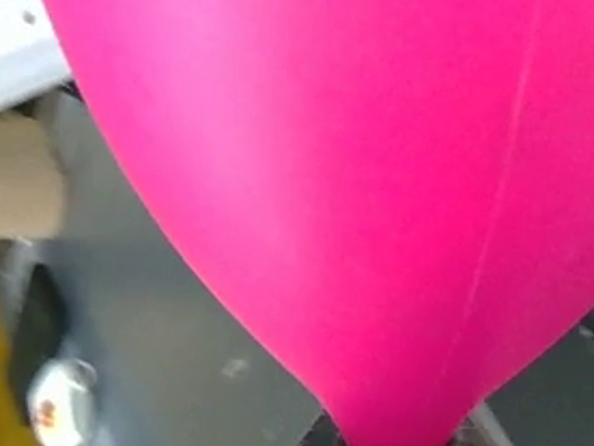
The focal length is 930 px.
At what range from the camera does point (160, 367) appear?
0.671 meters

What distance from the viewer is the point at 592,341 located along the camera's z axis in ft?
1.205

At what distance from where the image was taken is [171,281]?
2.171 ft

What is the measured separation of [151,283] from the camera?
26.98 inches

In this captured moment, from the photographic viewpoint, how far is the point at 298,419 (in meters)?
0.535

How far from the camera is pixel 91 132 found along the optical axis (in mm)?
769

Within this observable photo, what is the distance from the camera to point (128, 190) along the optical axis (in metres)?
0.716

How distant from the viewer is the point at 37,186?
2.651 ft
